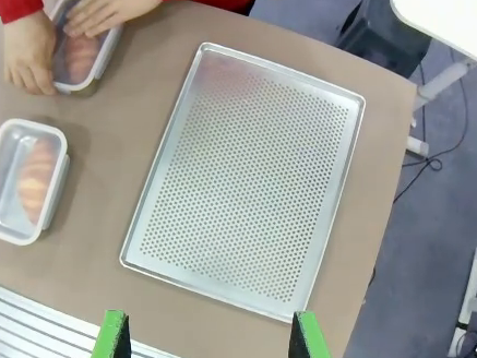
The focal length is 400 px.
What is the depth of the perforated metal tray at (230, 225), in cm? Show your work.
Actual size ≈ 40.8 cm
Edge pixels: (208, 295), (286, 68)
Size in pixels = √((286 − 208)² + (295 − 68)²) = 240 px
Depth = focal length × actual size / size in pixels = 400 × 40.8 / 240 = 68.0 cm
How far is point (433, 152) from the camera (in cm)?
155.6
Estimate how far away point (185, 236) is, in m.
0.628
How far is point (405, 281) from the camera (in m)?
1.516
